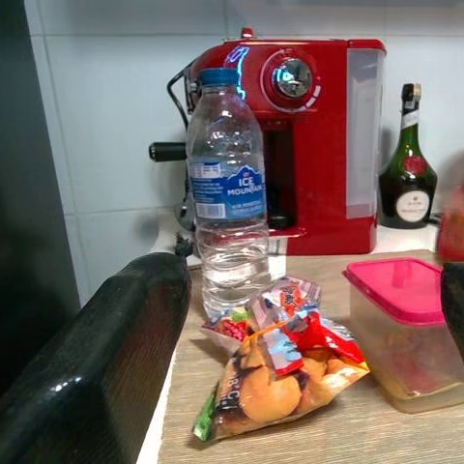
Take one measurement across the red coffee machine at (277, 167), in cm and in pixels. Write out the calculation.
Real span: about 25.7 cm
Endpoints: (274, 249), (284, 40)
Span in pixels = sqrt((284 - 274)^2 + (249 - 40)^2) = 209 px
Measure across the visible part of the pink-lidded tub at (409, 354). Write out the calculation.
Real span: about 10.2 cm
Endpoints: (386, 260), (424, 410)
Span in pixels = sqrt((424 - 386)^2 + (410 - 260)^2) = 155 px
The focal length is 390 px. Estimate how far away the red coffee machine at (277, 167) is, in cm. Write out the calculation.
Depth = focal length * real span / span in pixels = 390 * 25.7 / 209 = 48.0 cm
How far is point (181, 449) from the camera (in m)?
0.218
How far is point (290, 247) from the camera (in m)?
0.522
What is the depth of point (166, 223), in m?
0.701
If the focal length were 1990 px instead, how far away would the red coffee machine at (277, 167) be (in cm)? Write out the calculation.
Depth = focal length * real span / span in pixels = 1990 * 25.7 / 209 = 244.7 cm
